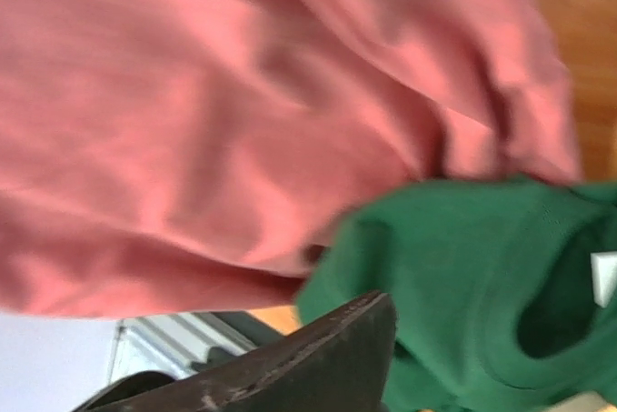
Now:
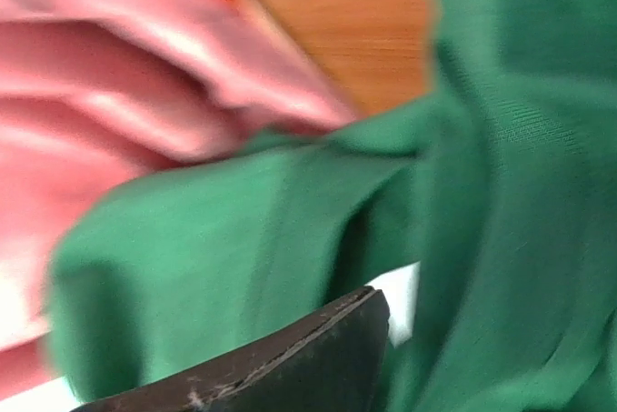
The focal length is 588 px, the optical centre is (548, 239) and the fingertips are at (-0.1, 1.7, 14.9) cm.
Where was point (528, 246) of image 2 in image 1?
out of view
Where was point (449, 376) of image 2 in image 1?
out of view
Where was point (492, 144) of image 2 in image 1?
out of view
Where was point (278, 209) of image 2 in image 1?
[532, 216]
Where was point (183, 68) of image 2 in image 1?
[507, 128]
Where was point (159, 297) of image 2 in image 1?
[410, 251]
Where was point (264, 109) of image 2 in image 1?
[533, 161]
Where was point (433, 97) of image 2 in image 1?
out of view
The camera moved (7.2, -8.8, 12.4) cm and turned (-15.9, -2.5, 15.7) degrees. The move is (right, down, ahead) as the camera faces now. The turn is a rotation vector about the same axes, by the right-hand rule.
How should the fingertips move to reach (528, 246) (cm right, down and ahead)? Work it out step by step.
In image 1: out of view, so can't triangulate
Estimated depth: about 14.2 cm
Right of the camera = (x - centre x) * depth / focal length = (528 - 548) * 14.2 / 588 = -0.5 cm
Down from the camera = (y - centre y) * depth / focal length = (246 - 239) * 14.2 / 588 = 0.2 cm
Offset = (right, down, depth) - fingertips = (-0.5, 0.2, 14.2) - (-0.1, 1.7, 14.9) = (-0.4, -1.5, -0.7) cm
Is that point where the fingertips would close? maybe
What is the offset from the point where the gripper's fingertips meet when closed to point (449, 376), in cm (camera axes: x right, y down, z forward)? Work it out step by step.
In image 1: out of view, so can't triangulate
Estimated depth: about 14.4 cm
Right of the camera = (x - centre x) * depth / focal length = (449 - 548) * 14.4 / 588 = -2.4 cm
Down from the camera = (y - centre y) * depth / focal length = (376 - 239) * 14.4 / 588 = 3.4 cm
Offset = (right, down, depth) - fingertips = (-2.4, 3.4, 14.4) - (-0.1, 1.7, 14.9) = (-2.3, 1.7, -0.5) cm
Is that point where the fingertips would close? maybe
